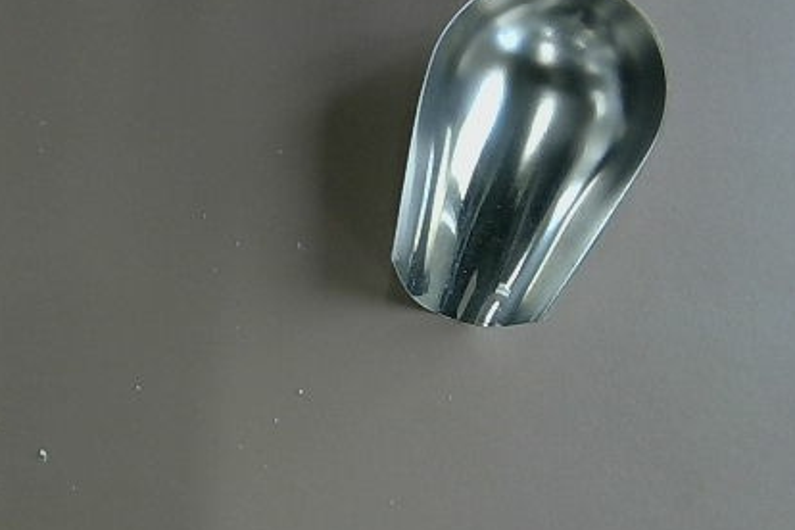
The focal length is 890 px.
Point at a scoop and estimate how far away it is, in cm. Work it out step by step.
Location: (544, 87)
Edges: (448, 23), (666, 78)
Size in pixels = √((666 - 448)² + (78 - 23)²) = 225 px
Actual size ≈ 9.1 cm
Depth = focal length × actual size / size in pixels = 890 × 9.1 / 225 = 36.0 cm
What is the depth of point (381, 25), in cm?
40.3
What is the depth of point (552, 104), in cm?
38.4
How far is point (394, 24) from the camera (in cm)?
40.3
